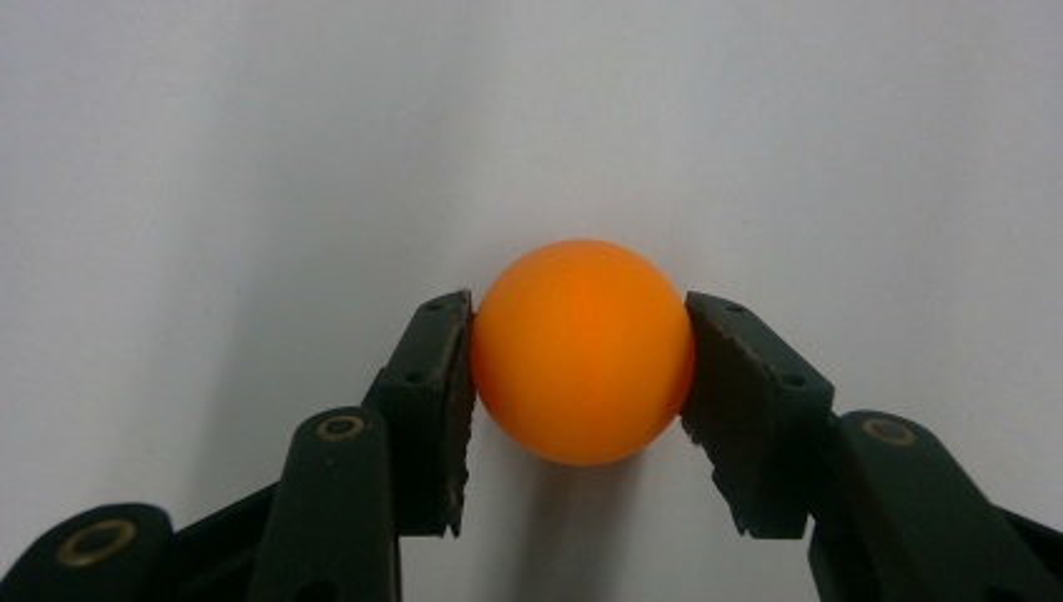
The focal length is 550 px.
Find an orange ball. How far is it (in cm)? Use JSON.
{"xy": [580, 324], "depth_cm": 7.8}
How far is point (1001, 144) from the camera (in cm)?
13.2
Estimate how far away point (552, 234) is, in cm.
14.0
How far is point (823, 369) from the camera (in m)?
0.130
